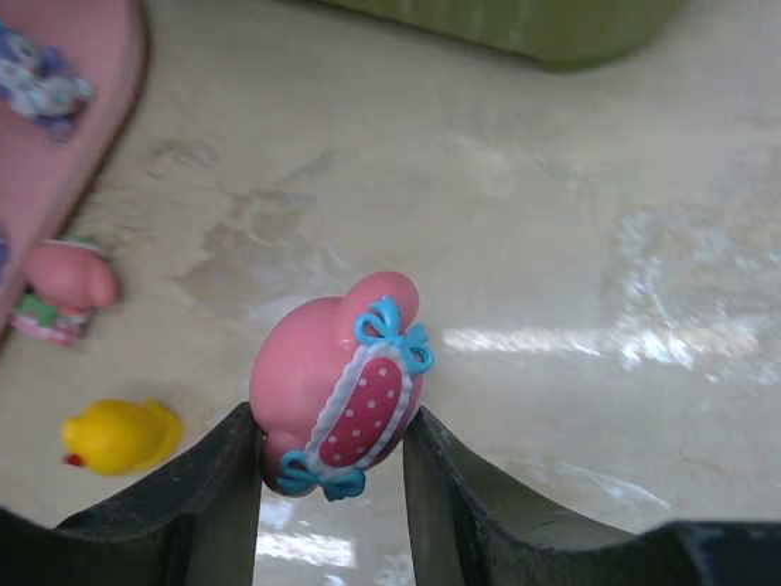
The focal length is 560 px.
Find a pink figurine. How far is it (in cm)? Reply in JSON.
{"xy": [336, 381], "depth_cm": 11.4}
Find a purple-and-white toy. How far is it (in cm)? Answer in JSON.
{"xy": [21, 74], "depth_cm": 28.6}
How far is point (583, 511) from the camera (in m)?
0.254
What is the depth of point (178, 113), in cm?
33.7
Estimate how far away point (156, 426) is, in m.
0.292
